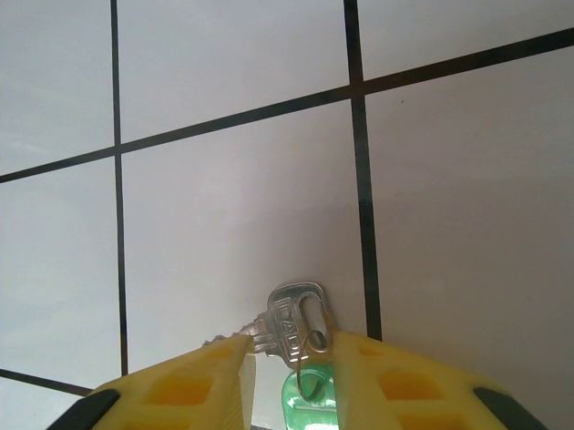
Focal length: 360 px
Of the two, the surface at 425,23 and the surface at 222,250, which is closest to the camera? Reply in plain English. The surface at 425,23, by the look of it.
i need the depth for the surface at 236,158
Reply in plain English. Close to 12.0 centimetres.
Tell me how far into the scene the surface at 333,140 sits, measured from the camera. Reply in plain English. I'd estimate 10.5 centimetres.
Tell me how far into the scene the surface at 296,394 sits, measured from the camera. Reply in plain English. 10.4 centimetres.
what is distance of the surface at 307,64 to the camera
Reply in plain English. Roughly 10.9 centimetres from the viewpoint.
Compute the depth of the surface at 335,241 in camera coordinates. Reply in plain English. It's 10.3 centimetres away.
